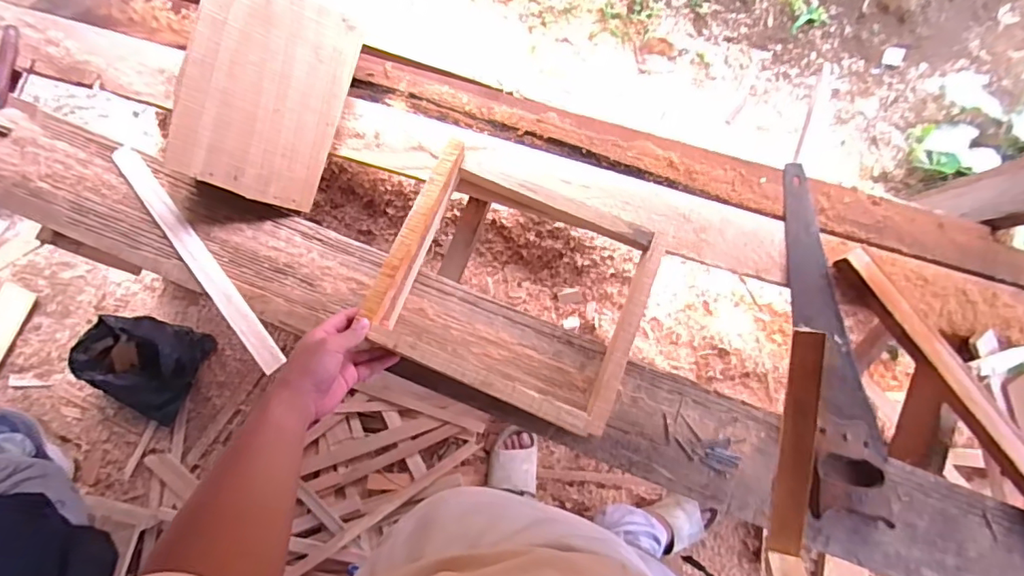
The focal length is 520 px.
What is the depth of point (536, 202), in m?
0.649
